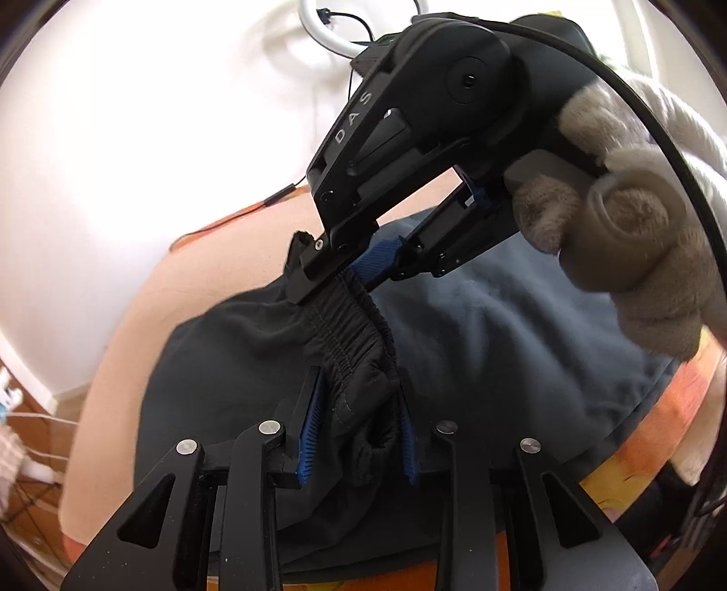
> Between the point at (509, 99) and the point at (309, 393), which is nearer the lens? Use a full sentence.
Between the point at (309, 393) and the point at (509, 99), the one more in the foreground is the point at (509, 99).
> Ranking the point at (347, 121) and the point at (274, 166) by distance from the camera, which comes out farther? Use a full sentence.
Out of the point at (347, 121) and the point at (274, 166), the one further from the camera is the point at (274, 166).
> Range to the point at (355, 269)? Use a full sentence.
Measured from the camera, the point at (355, 269) is 146 mm away.
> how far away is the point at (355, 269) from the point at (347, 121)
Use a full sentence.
Going straight from the point at (347, 121) to the point at (355, 269) covers 81 mm.
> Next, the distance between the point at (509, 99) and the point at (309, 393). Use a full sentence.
distance from the point at (509, 99) to the point at (309, 393) is roughly 115 mm
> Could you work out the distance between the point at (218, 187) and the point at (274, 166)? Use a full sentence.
Between the point at (218, 187) and the point at (274, 166), the distance is 128 mm.
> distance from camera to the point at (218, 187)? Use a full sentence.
The range from the camera to the point at (218, 187) is 500 mm.
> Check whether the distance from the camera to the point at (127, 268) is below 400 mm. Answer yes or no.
no
